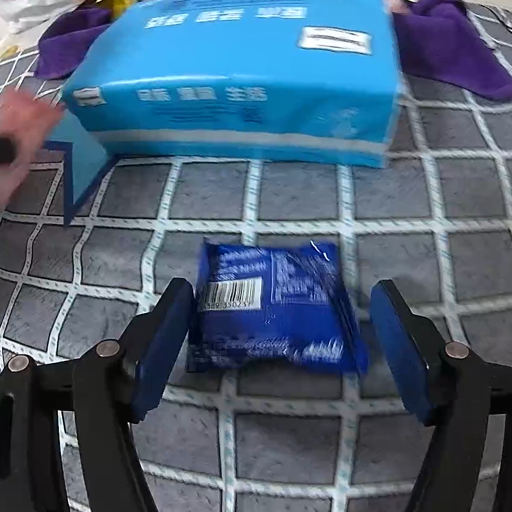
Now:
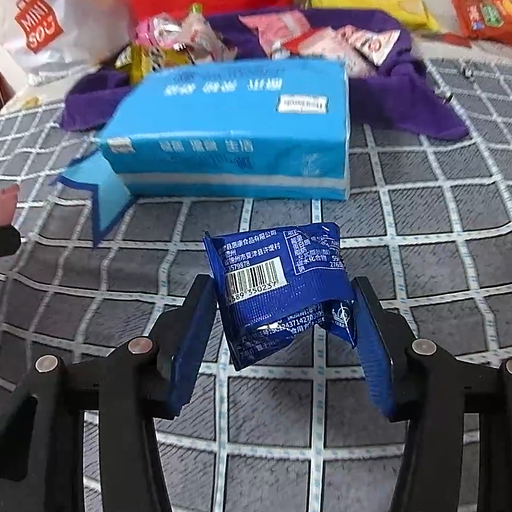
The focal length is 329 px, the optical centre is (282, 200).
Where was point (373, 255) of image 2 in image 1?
[417, 245]
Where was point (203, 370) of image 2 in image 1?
[202, 401]
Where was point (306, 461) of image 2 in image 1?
[328, 499]
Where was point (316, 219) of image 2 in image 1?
[345, 193]
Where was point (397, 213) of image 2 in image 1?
[445, 189]
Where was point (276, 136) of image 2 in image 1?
[301, 83]
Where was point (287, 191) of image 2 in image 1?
[307, 153]
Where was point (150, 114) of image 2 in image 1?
[130, 54]
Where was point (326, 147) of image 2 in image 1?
[370, 100]
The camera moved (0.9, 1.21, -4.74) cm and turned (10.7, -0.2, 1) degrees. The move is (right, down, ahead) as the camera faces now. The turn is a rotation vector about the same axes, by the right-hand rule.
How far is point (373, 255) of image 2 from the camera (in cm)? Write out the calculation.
In image 1: (417, 245)
Lens distortion: too large to triangulate
Estimated depth ≈ 17.5 cm
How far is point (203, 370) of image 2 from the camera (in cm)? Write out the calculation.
In image 1: (202, 401)
Lens distortion: too large to triangulate
Estimated depth ≈ 13.1 cm
